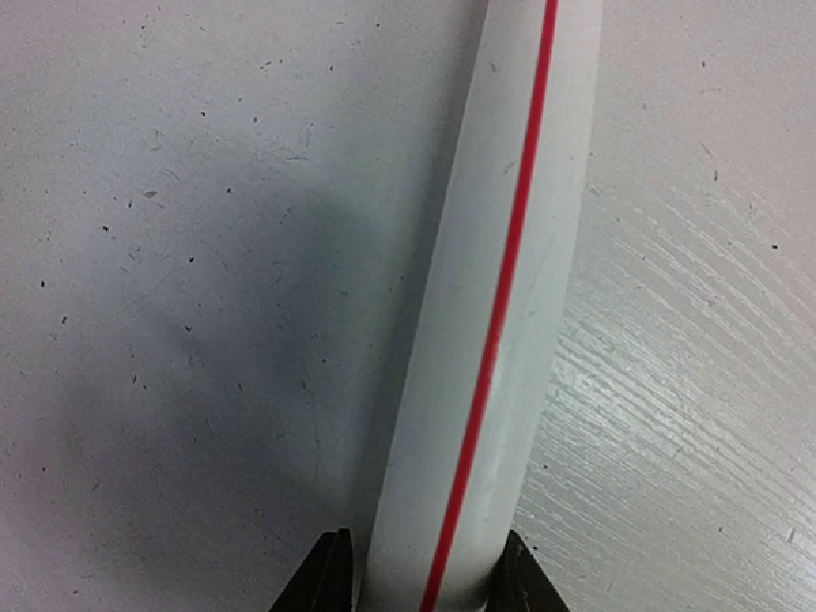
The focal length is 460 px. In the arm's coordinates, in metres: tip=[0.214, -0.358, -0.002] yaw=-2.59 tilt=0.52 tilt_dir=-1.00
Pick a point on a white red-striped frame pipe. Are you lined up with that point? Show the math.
White red-striped frame pipe: pixel (506, 268)
Spot straight below the gripper: (425, 548)
Error right in the picture ≈ 0.016 m
Error up in the picture ≈ 0.061 m
Picture right, in the arm's axes = (cos(yaw), sin(yaw)) = (cos(-2.59), sin(-2.59)) = (-0.852, -0.524)
Picture up, in the arm's axes = (-sin(yaw), cos(yaw)) = (0.524, -0.852)
Move = error right × picture right + error up × picture up = 0.016 × (-0.852, -0.524) + 0.061 × (0.524, -0.852) = (0.018, -0.060) m
Goal = tip + move = (0.214, -0.358) + (0.018, -0.060) = (0.232, -0.418) m
Distance to move = √(0.018² + (-0.060)²) = 0.063 m
Lined up (within 0.02 m)? 0.063 ≥ 0.02, so no
